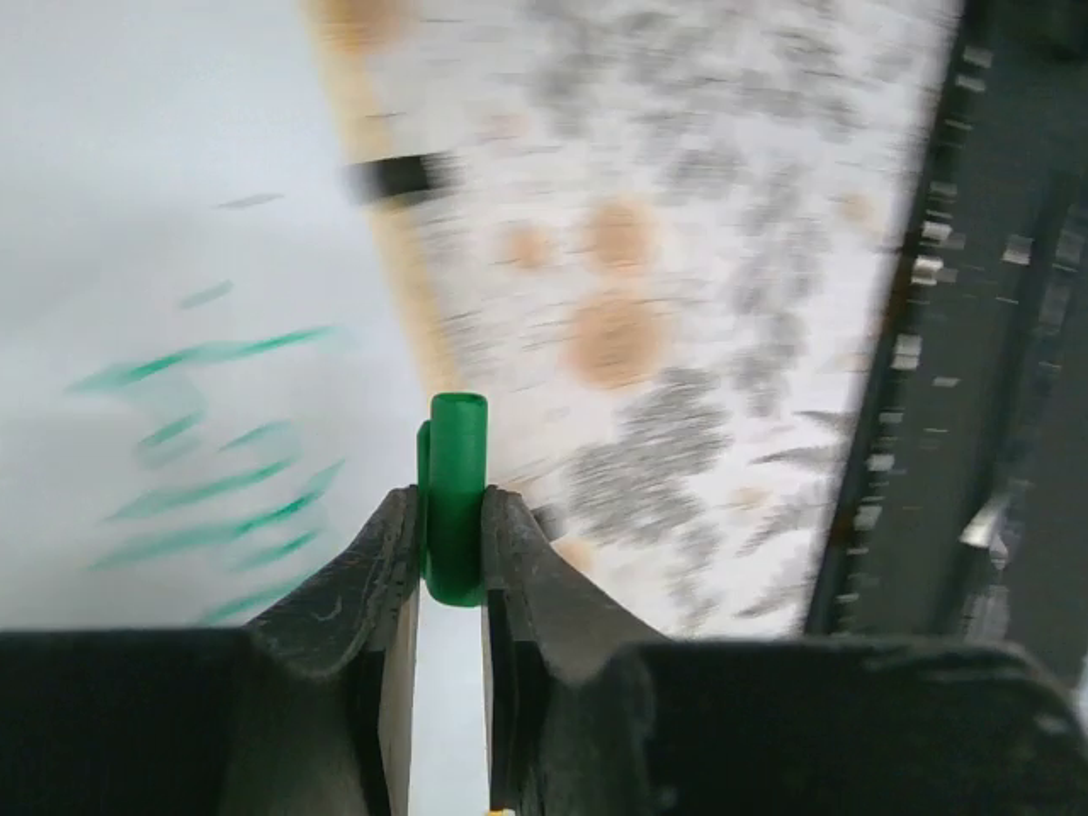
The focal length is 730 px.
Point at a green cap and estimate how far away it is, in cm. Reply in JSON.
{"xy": [458, 449], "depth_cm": 13.7}
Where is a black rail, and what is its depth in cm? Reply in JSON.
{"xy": [1039, 340], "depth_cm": 30.8}
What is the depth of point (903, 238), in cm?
30.2
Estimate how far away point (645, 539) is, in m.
0.326
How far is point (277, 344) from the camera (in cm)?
23.4
